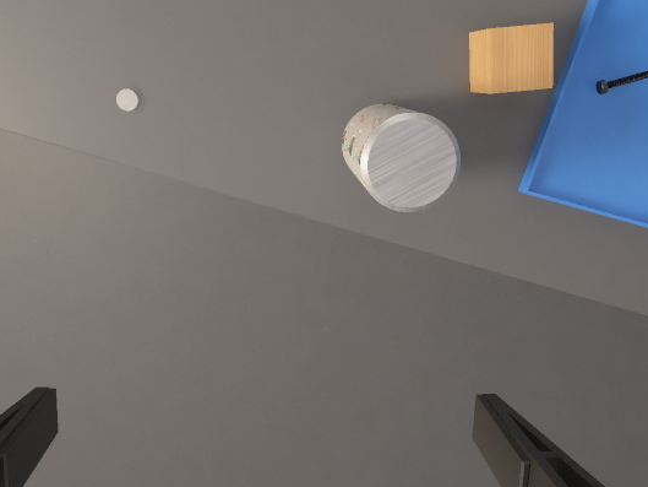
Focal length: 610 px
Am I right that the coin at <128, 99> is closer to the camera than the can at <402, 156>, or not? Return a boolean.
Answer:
false
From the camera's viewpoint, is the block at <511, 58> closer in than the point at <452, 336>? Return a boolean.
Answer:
true
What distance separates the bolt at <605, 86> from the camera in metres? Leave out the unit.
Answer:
0.50
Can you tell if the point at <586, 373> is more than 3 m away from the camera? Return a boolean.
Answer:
false
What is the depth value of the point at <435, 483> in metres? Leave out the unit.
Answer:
1.45
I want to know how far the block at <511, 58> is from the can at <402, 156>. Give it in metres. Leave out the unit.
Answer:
0.14
